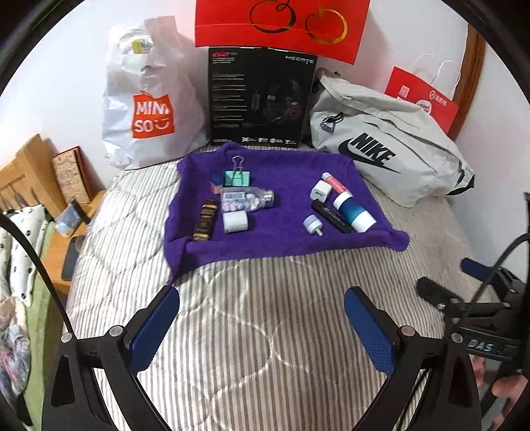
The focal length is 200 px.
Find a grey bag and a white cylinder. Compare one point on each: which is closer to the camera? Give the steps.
Grey bag: at (390, 149), depth ≈ 32.1 cm
White cylinder: at (235, 221), depth ≈ 27.7 cm
Comparison: 27.7 < 32.1
Closer to the camera: white cylinder
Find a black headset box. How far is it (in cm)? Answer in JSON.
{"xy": [261, 96], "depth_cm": 34.4}
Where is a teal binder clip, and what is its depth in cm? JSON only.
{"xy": [237, 177], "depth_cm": 34.4}
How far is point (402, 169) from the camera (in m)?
0.32
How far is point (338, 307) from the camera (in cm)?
24.2
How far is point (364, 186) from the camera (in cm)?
34.1
